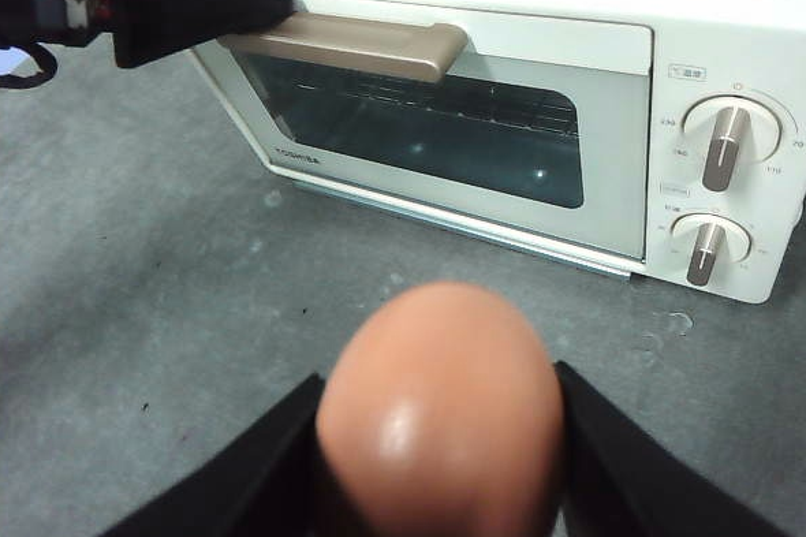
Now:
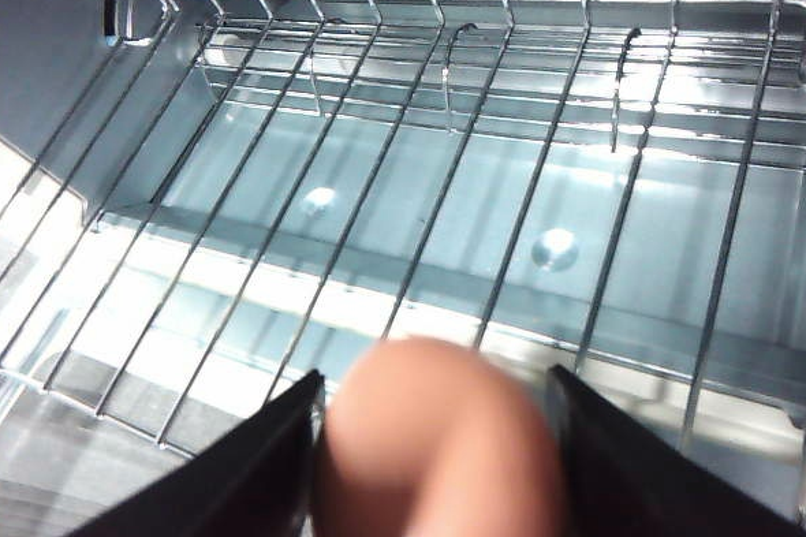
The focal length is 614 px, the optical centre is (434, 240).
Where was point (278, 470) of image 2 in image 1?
on the gripper
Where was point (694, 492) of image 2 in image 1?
on the gripper
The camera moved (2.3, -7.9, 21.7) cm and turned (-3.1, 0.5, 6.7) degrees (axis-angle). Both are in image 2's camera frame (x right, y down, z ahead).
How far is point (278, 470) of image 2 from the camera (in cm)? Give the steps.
Same point in image 1: it moves with the camera, so can't triangulate
Depth ≈ 9.3 cm
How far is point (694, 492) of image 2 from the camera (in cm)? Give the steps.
Same point in image 1: it moves with the camera, so can't triangulate
Depth ≈ 7.7 cm
